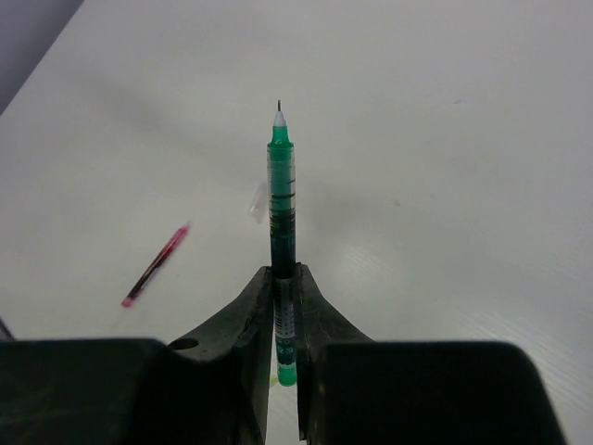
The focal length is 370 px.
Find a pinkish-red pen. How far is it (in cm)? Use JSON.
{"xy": [176, 240], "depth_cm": 41.7}
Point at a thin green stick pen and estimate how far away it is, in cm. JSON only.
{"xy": [281, 148], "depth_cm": 12.1}
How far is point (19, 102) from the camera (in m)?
0.600
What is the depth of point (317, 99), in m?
0.406
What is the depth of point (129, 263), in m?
0.431
